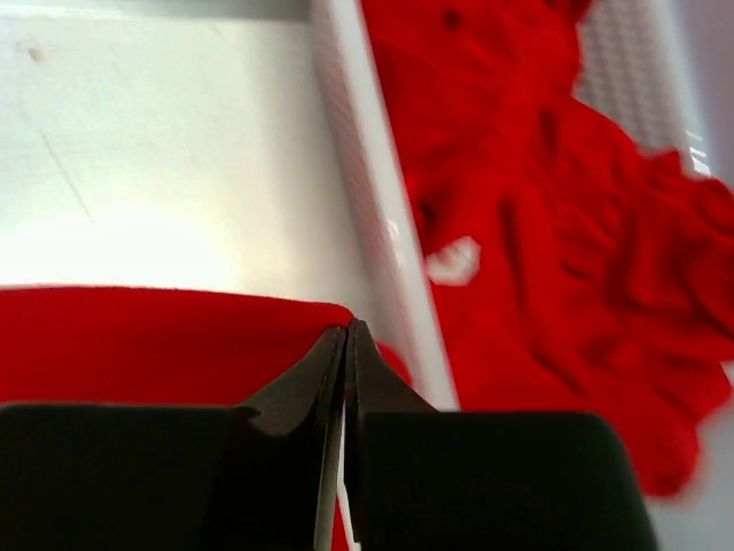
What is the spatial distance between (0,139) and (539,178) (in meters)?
0.299

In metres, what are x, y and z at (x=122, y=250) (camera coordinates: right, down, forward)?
(-0.130, -0.017, 0.237)

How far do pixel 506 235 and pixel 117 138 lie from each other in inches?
9.35

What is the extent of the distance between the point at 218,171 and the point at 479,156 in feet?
0.493

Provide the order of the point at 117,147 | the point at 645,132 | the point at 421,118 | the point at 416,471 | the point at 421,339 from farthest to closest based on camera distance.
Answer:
the point at 645,132 > the point at 117,147 > the point at 421,118 > the point at 421,339 > the point at 416,471

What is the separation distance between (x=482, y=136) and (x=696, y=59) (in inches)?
7.88

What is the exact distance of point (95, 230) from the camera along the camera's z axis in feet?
0.762

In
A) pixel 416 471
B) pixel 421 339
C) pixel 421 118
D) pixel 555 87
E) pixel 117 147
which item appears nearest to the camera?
pixel 416 471

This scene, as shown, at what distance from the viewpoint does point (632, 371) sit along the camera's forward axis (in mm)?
287

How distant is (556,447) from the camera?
0.106ft

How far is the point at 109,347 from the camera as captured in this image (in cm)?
20.2

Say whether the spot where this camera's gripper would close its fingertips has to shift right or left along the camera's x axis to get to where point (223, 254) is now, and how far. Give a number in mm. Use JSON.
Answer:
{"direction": "left", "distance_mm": 77}

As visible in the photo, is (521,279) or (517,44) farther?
(521,279)

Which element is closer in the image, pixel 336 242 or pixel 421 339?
pixel 421 339

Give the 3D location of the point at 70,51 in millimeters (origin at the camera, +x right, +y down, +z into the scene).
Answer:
(-158, -123, 236)

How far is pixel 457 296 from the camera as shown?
0.287 metres

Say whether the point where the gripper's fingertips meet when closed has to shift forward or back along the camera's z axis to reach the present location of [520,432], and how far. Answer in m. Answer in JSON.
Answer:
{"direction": "back", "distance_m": 0.117}

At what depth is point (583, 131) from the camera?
0.299 m

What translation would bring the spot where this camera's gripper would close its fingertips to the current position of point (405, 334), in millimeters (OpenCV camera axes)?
(24, 7, 56)

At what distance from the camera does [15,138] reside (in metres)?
0.221

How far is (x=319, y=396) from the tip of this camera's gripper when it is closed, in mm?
64

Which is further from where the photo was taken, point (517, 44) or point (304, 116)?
point (304, 116)

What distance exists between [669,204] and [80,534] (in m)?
0.362

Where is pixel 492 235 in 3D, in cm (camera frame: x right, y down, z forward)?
(8.1, -3.0, 29.1)

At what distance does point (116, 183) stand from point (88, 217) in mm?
23

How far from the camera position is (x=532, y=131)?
27.7cm

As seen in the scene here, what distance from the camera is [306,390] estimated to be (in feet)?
0.287
